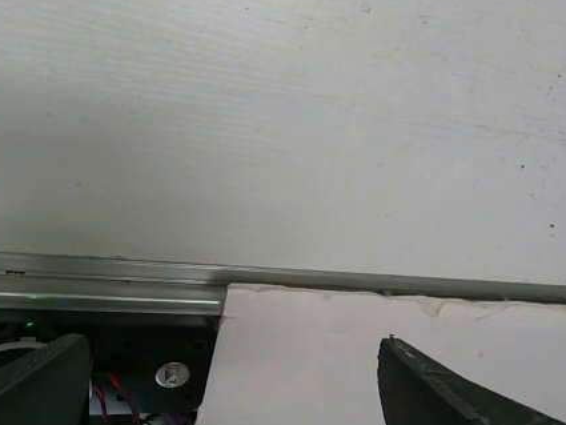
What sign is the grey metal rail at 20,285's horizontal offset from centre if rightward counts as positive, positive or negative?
negative

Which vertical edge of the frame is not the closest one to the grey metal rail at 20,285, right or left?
right

